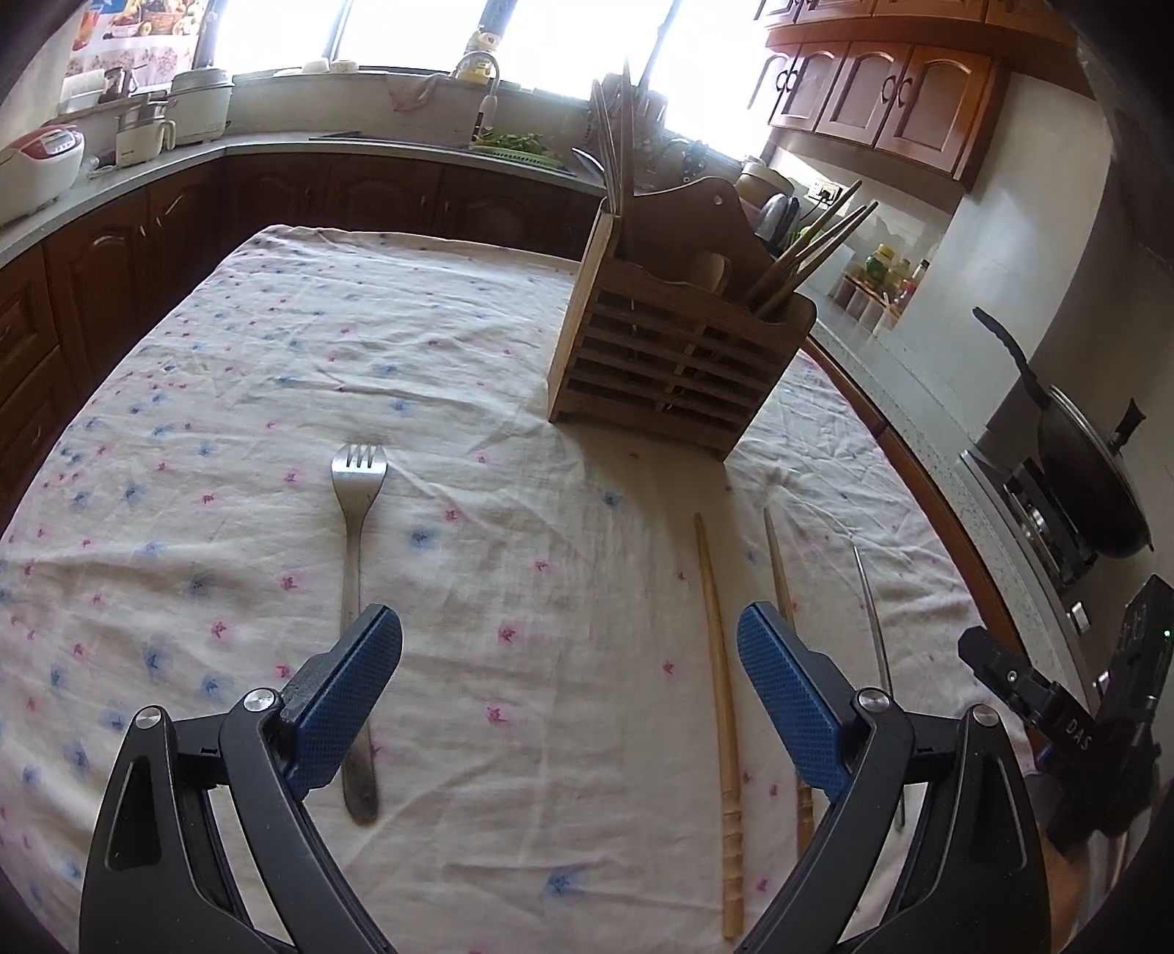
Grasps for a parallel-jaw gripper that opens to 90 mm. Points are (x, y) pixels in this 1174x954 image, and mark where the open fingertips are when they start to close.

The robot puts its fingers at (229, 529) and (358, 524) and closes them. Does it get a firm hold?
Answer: No

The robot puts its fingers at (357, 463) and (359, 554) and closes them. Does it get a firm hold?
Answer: No

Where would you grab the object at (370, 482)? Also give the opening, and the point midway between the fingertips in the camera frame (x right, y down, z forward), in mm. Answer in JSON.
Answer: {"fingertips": [[312, 486], [407, 484]], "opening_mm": 49, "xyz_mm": [-102, 2, 209]}

